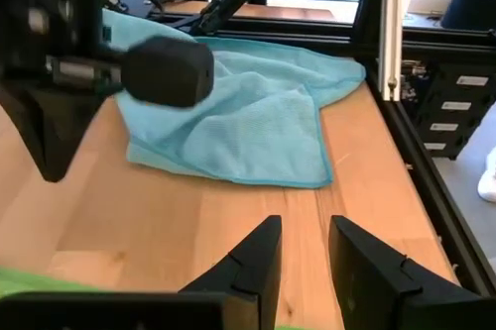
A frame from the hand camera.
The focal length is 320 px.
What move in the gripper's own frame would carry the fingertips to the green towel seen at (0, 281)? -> 7.3 in to the left, then 3.0 in down, then 2.8 in forward.
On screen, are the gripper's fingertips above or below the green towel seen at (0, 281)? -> Above.
